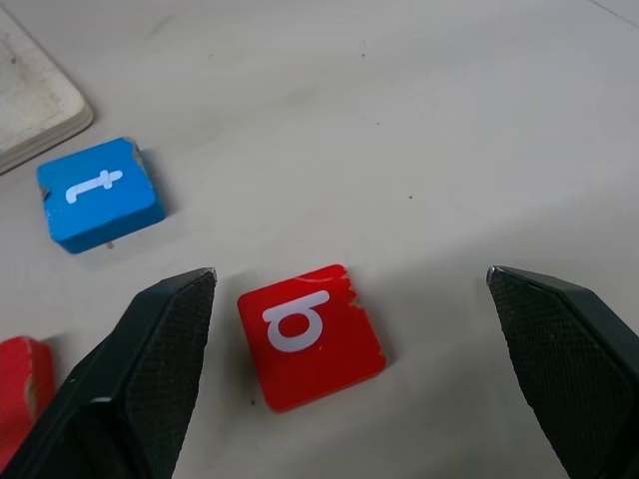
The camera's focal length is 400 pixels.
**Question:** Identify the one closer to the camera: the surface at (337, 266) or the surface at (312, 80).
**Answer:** surface at (337, 266)

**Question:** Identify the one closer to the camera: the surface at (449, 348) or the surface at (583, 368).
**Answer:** surface at (583, 368)

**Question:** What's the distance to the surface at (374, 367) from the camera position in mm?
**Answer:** 93

